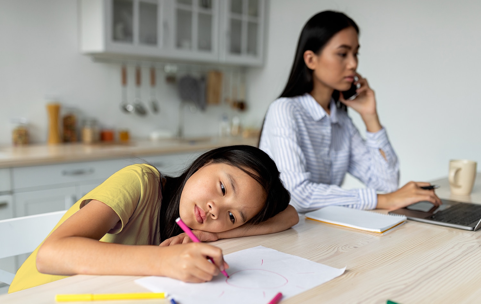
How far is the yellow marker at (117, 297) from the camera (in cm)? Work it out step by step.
Edges: (54, 298), (166, 294)
True span across the view ≈ 16.9 cm
Span in pixels = √((166 − 54)² + (298 − 294)²) = 112 px
Focal length ≈ 400 px
Depth = focal length × true span / span in pixels = 400 × 16.9 / 112 = 60.4 cm
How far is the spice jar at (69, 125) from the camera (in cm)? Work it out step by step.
Edges: (69, 112), (70, 142)
True span across the view ≈ 21.2 cm
Span in pixels = √((70 − 69)² + (142 − 112)²) = 30 px
Depth = focal length × true span / span in pixels = 400 × 21.2 / 30 = 282.7 cm
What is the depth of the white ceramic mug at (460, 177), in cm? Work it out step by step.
Edges: (462, 159), (462, 195)
True span across the view ≈ 14.2 cm
Span in pixels = 195 − 159 = 36 px
Depth = focal length × true span / span in pixels = 400 × 14.2 / 36 = 157.8 cm
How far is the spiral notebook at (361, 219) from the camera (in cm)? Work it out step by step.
Edges: (308, 212), (395, 226)
True span across the view ≈ 25.3 cm
Span in pixels = √((395 − 308)² + (226 − 212)²) = 88 px
Depth = focal length × true span / span in pixels = 400 × 25.3 / 88 = 115.0 cm
